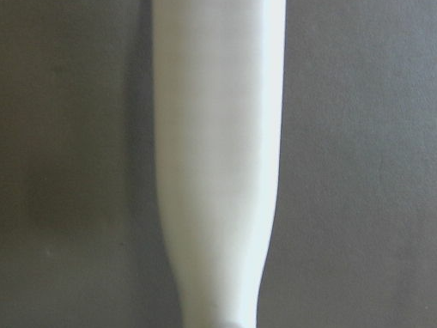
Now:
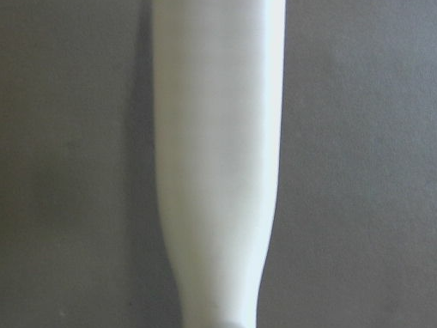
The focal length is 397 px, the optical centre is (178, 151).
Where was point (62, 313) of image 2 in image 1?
[46, 253]
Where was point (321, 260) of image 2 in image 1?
[328, 203]
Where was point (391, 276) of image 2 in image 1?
[403, 222]
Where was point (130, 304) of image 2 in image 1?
[120, 245]
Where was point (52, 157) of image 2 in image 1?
[36, 82]
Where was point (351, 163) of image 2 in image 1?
[365, 98]
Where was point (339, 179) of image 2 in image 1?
[351, 115]
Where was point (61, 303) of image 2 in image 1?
[45, 242]
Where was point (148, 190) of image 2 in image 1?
[142, 121]
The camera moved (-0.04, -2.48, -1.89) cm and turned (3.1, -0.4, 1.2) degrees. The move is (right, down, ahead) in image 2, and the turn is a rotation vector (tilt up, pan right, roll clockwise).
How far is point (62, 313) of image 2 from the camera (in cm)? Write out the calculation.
Match in image 1: (46, 253)
Lens distortion: small
Corrected for the turn = (46, 253) rotated by (-3.1, 0.4, -1.2) degrees = (49, 279)
Disparity in y = 279 - 313 = -34 px
Pixels from centre = 279 - 151 = 128 px
Depth = (focal length × move down - pixels from centre × move ahead) / disparity = (397 × (-2.48) - 128 × (-1.89)) / (-34) = (-984.56 - (-241.92)) / (-34) = -742.64 / (-34) = 21.8 cm
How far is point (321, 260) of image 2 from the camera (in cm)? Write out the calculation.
Match in image 1: (328, 203)
Lens distortion: small
Corrected for the turn = (328, 203) rotated by (-3.1, 0.4, -1.2) degrees = (334, 222)
Disparity in y = 222 - 260 = -38 px
Pixels from centre = 222 - 151 = 71 px
Depth = (focal length × move down - pixels from centre × move ahead) / disparity = (397 × (-2.48) - 71 × (-1.89)) / (-38) = (-984.56 - (-134.19)) / (-38) = -850.37 / (-38) = 22.4 cm
